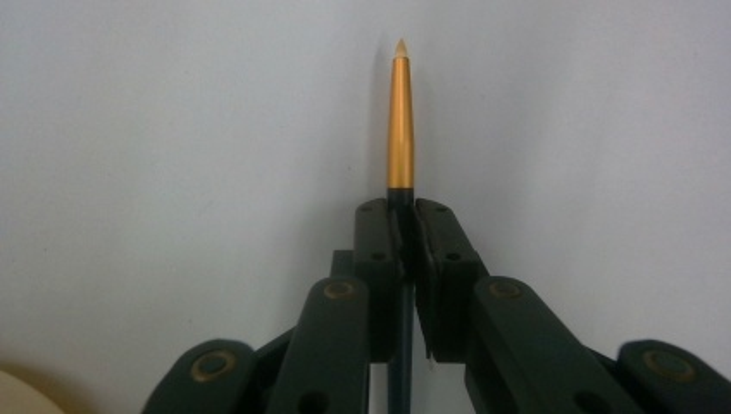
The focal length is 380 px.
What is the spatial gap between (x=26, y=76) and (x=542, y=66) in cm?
14.3

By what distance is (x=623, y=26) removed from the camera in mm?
116

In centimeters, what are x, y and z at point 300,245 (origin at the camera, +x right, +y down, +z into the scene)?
(-1.9, 1.1, 10.7)

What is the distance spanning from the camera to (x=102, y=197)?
100mm

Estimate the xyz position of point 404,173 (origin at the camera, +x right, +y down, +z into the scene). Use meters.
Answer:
(0.010, -0.009, 0.099)

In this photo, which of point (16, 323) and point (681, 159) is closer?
point (16, 323)

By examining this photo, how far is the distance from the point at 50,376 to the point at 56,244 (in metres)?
0.036

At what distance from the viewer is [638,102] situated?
11.7 centimetres

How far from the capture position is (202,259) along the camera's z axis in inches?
4.10

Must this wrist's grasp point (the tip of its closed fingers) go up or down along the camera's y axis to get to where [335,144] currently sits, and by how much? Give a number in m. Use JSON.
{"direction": "up", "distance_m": 0.025}

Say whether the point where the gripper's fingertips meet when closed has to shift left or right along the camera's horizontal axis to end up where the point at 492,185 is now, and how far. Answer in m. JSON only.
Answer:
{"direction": "right", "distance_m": 0.028}

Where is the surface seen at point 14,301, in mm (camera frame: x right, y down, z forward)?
(-93, 25, 99)

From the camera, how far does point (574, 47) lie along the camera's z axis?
0.114 m

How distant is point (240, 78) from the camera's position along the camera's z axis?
0.103 meters

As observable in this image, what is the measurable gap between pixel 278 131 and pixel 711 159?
0.455 ft

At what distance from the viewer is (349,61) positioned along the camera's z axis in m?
0.106

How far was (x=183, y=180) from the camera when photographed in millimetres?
102

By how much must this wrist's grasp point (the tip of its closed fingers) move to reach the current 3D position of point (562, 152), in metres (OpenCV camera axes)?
(0.051, -0.024, 0.002)

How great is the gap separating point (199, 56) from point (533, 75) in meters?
0.097

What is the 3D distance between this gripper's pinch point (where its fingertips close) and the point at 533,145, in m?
0.049

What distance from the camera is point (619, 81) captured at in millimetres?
116

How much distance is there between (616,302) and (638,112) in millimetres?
61

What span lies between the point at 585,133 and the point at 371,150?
67mm
